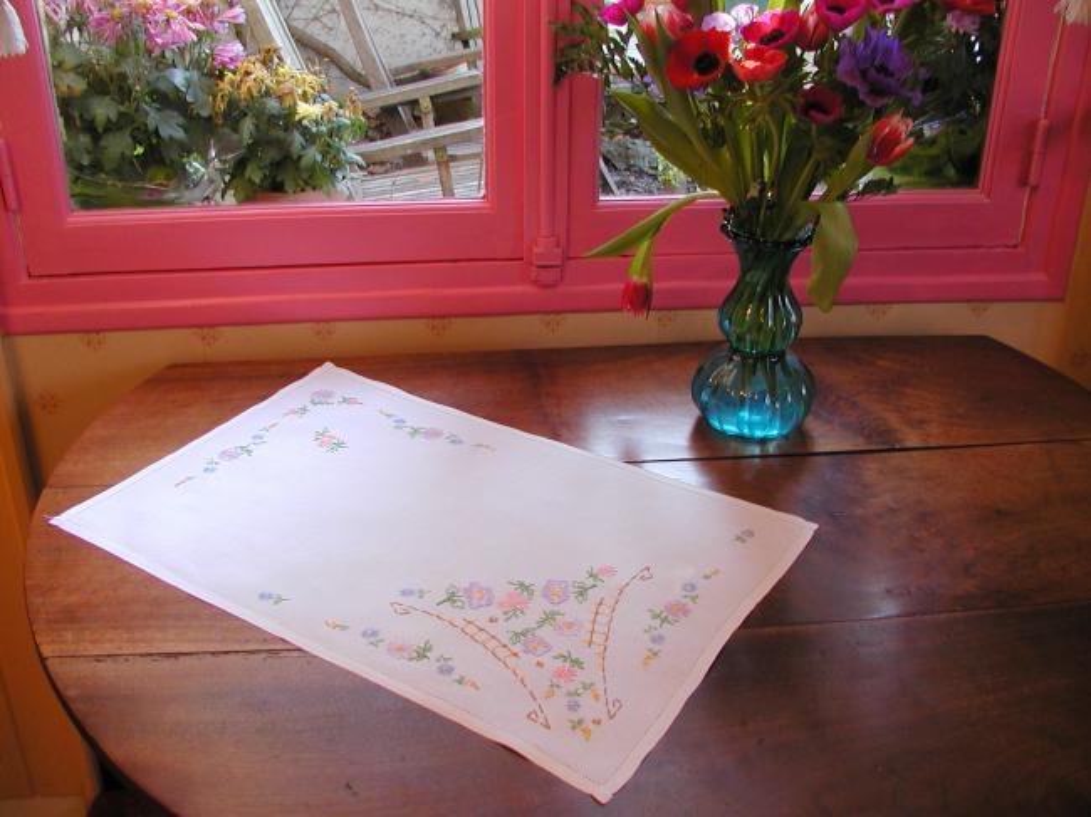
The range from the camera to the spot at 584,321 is 68.2 in.
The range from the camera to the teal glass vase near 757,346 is 57.5 in.
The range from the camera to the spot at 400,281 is 66.0 in.
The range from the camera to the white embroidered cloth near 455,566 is 50.6 in.
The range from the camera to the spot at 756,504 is 54.3 in.
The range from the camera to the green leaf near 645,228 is 56.6 in.
